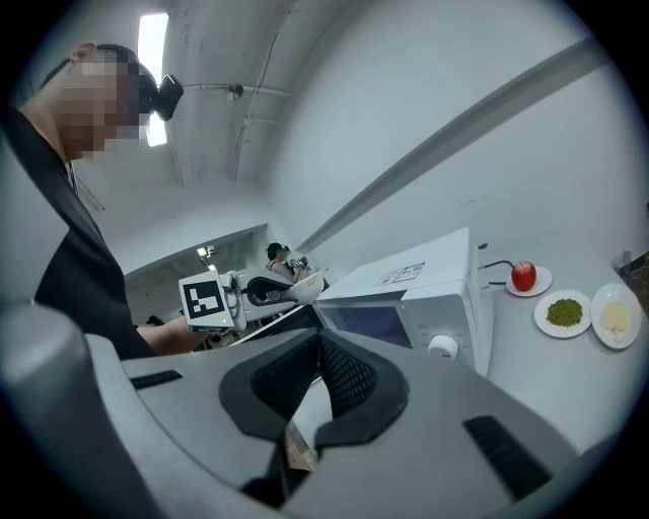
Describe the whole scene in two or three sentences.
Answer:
A grey gripper with black textured fingers faces a white table holding a white microwave and three pale dishes of food. On the left, a person with a blurred face and a head-mounted device leans in near another device bearing a black-and-white square marker. Another person is visible in the background of the white-walled room.
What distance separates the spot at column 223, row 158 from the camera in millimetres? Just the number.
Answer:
2049
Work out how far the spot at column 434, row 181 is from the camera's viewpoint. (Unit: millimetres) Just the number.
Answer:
931
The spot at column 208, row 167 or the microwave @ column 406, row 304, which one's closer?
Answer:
microwave @ column 406, row 304
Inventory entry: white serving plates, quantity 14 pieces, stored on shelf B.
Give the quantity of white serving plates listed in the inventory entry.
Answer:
14 pieces
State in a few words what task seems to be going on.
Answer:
Likely recording a food-handling demonstration with hand-held grippers
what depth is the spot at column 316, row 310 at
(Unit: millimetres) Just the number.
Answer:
480
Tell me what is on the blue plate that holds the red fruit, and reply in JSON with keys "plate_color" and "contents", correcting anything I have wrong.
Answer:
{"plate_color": "white, not blue", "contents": "one round red fruit that looks like an apple"}
